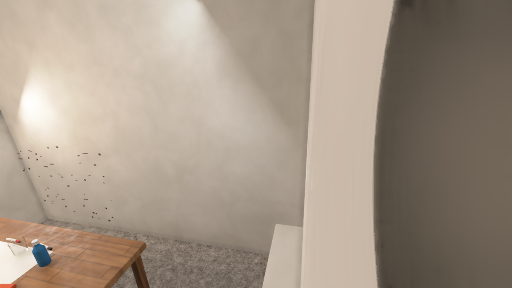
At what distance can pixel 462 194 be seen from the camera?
0.079 meters

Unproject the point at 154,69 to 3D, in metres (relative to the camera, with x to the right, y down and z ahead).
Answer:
(-0.861, -0.632, 1.869)

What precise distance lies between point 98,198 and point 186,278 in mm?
1453

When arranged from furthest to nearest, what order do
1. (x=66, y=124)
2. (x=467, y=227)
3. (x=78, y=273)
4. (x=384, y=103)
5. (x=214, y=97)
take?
(x=66, y=124), (x=214, y=97), (x=78, y=273), (x=384, y=103), (x=467, y=227)

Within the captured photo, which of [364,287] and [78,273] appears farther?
[78,273]

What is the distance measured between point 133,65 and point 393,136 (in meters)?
2.203

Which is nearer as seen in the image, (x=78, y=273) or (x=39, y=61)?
(x=78, y=273)

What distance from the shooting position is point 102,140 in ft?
7.466

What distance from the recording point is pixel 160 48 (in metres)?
1.793

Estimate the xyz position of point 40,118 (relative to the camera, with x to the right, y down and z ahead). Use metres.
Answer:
(-2.314, -0.274, 2.367)

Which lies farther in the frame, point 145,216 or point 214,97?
point 145,216

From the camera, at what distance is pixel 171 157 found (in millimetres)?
2150

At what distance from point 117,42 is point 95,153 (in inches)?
47.78

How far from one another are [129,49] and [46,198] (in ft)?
7.915

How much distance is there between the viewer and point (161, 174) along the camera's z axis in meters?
2.254

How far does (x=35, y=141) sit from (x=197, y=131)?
205.4 cm

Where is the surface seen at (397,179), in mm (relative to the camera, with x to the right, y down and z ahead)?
(87, 22, 135)

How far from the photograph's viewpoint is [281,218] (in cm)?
210.4

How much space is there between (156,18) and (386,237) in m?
2.071

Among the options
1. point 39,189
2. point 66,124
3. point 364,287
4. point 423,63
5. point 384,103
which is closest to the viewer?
point 364,287

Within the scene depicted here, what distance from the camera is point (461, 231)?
7.9cm

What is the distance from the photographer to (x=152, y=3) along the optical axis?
1.684 meters

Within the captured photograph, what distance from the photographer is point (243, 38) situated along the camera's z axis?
162.3cm
